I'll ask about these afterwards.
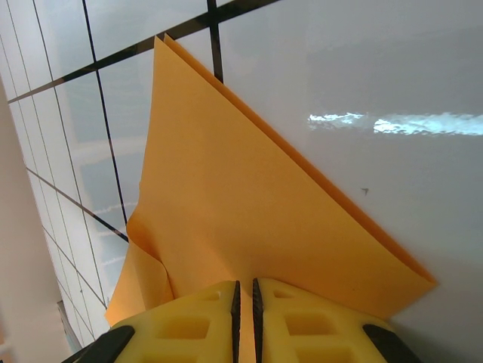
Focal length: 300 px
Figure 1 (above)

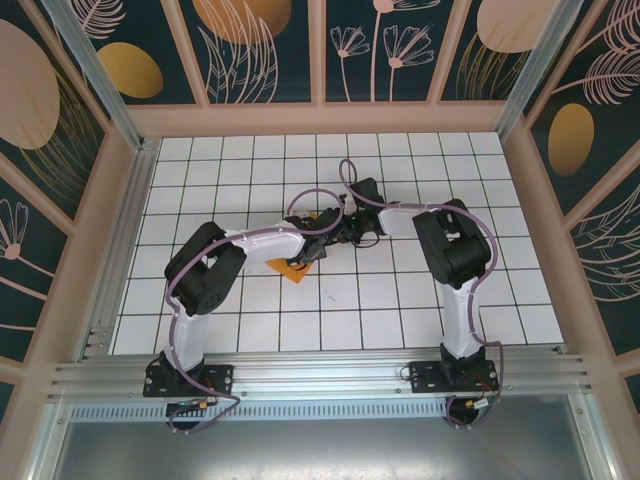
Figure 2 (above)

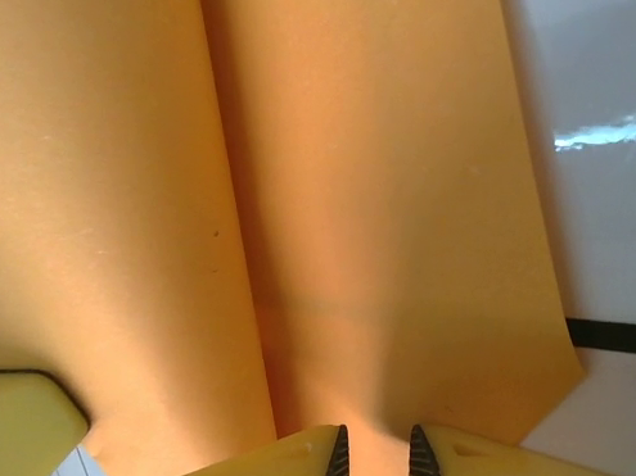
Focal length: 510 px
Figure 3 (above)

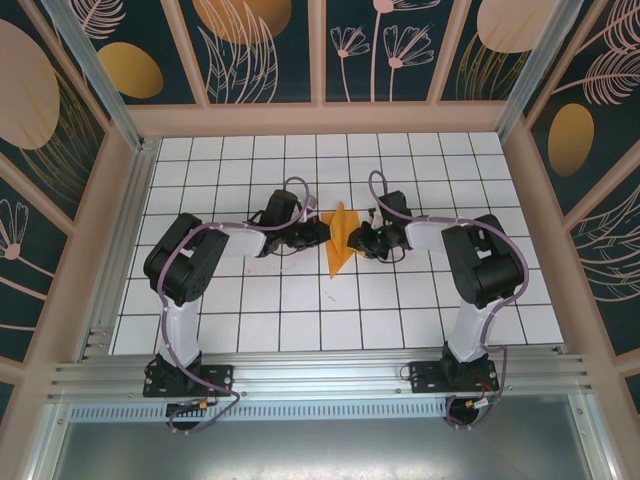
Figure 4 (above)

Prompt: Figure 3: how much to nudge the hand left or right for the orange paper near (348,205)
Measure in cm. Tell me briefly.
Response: Probably 0.6 centimetres to the left.

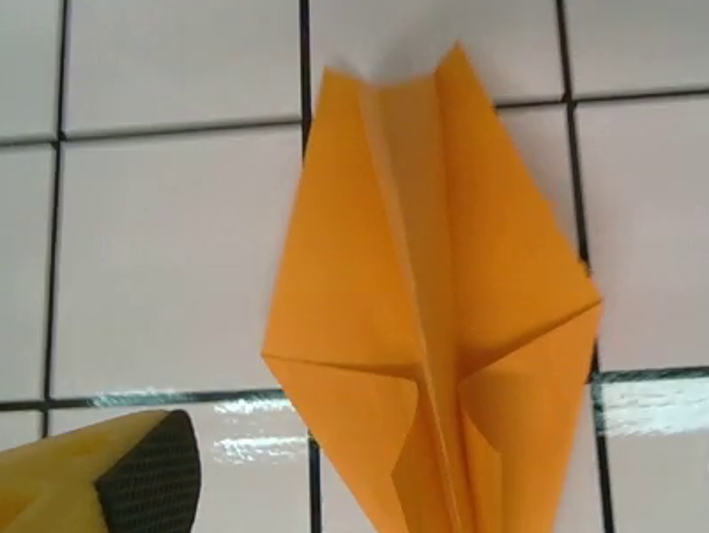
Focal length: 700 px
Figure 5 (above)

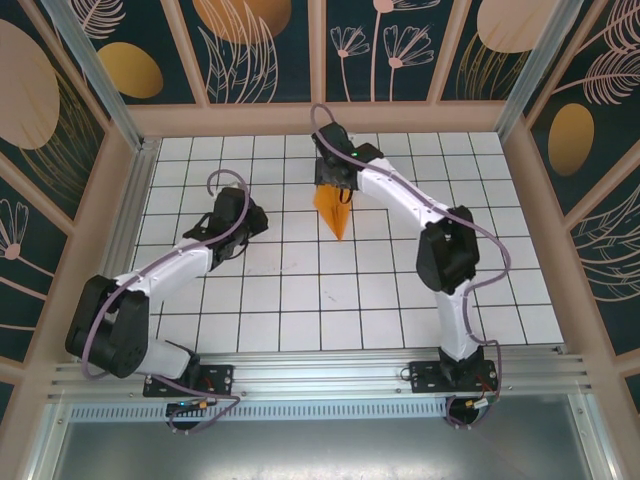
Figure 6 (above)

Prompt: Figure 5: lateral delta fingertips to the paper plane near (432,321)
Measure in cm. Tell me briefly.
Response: Should be 0.5 centimetres to the left.

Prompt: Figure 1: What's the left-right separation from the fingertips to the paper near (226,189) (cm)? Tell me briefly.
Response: I'd say 0.7 centimetres to the left.

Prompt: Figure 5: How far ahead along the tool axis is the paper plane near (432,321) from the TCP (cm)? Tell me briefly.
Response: 12.1 centimetres.

